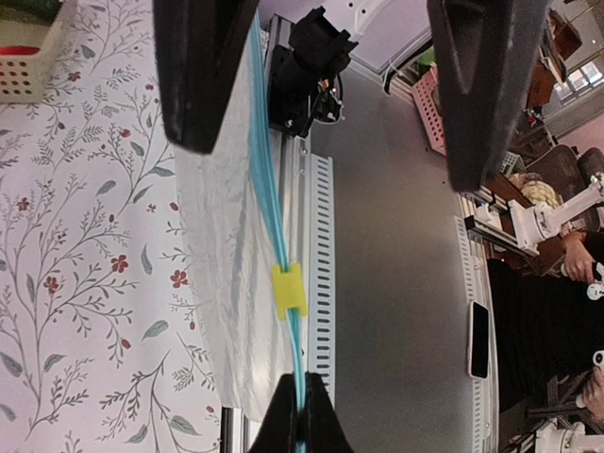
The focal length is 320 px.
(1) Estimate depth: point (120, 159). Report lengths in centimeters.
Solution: The camera is 31.6 cm from point (120, 159).
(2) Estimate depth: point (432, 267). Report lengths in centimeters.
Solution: The camera is 53.4 cm from point (432, 267).
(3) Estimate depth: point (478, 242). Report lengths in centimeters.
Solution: The camera is 66.2 cm from point (478, 242).
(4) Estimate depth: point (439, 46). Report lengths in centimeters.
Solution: The camera is 7.1 cm from point (439, 46).
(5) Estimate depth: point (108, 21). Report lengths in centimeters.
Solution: The camera is 36.0 cm from point (108, 21).
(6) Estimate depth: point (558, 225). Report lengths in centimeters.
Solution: The camera is 69.2 cm from point (558, 225).
